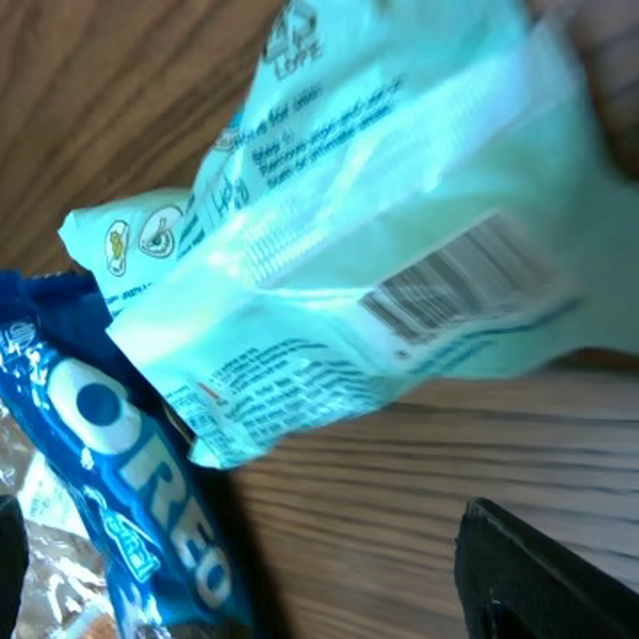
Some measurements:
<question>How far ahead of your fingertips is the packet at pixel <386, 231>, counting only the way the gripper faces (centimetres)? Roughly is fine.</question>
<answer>1</answer>
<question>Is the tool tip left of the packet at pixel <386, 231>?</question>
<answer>yes</answer>
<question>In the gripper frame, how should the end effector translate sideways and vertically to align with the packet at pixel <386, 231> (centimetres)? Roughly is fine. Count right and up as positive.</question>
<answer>[2, 5]</answer>
